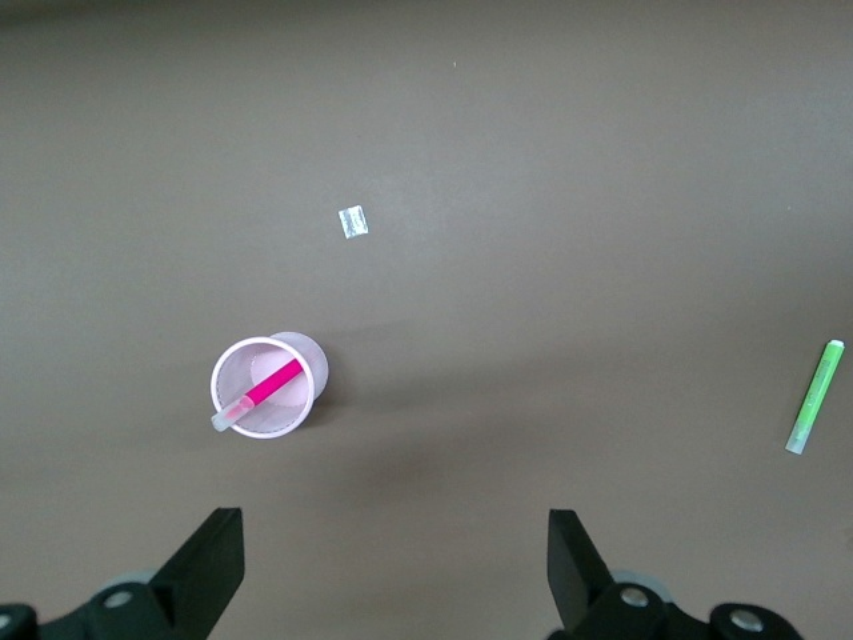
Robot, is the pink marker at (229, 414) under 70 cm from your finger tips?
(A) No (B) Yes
B
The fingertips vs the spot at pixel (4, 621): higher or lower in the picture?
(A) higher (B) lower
A
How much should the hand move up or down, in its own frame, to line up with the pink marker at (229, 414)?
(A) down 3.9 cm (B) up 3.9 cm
A
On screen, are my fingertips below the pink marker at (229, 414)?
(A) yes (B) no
A
